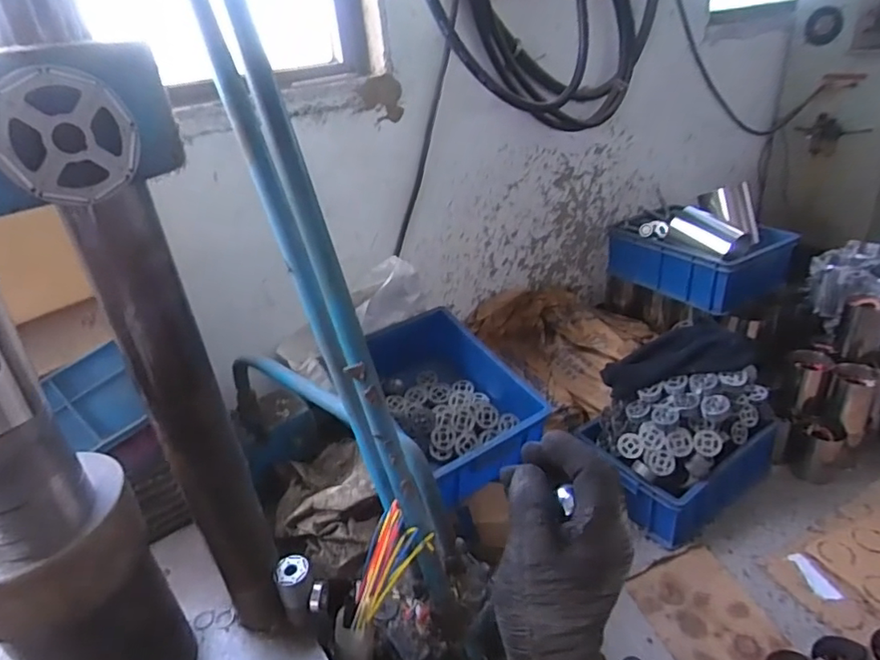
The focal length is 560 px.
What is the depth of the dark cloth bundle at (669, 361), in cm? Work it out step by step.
Edges: (602, 378), (748, 338)
Actual span ≈ 32.5 cm
Apparent span = √((748 - 602)² + (378 - 338)²) = 151 px
Depth = focal length · actual span / apparent span = 560 · 32.5 / 151 = 120.5 cm
